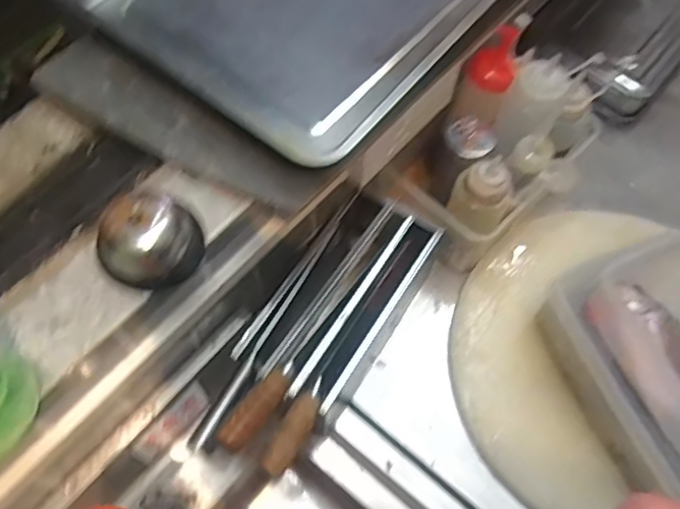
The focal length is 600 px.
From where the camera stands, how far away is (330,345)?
2.136 feet

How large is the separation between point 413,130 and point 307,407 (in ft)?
1.073

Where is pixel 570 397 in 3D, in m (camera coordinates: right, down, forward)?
(0.267, 0.166, 0.701)

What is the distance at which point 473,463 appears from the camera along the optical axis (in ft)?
2.349

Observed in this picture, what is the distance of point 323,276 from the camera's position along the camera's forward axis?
71.5 centimetres

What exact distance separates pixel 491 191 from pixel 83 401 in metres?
0.473

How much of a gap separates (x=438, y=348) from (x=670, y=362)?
0.907 feet

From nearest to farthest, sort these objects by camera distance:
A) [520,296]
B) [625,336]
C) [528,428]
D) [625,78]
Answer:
[625,336]
[528,428]
[520,296]
[625,78]

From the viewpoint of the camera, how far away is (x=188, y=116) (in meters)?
0.602

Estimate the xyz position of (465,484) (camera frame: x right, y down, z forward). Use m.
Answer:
(0.145, 0.265, 0.698)

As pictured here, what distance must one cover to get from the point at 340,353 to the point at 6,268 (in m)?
0.336

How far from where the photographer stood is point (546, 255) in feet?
2.738

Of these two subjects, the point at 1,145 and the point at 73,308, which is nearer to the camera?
the point at 73,308

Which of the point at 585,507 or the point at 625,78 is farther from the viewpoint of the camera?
the point at 625,78

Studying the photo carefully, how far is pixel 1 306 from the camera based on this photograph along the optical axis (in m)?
0.529

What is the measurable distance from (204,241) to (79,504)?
0.372m

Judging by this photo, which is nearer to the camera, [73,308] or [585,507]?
[73,308]

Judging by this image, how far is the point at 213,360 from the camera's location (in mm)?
713

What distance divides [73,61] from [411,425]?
554 mm

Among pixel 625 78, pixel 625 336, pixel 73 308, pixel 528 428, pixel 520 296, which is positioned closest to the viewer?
pixel 73 308

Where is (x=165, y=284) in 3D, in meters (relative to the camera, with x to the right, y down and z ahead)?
(-0.168, 0.029, 0.582)

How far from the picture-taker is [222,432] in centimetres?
58.5

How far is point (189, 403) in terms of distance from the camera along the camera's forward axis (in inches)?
27.90
